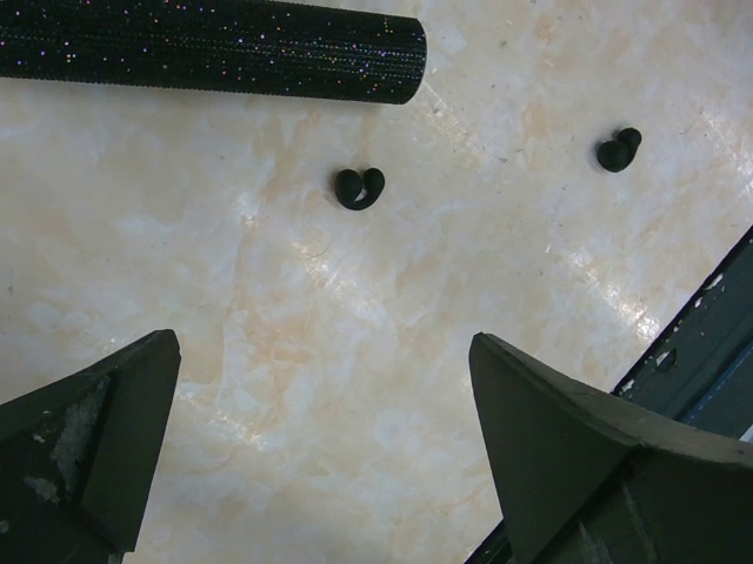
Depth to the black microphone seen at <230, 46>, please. 210 millimeters.
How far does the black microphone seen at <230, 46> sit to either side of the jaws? 38 millimeters left.
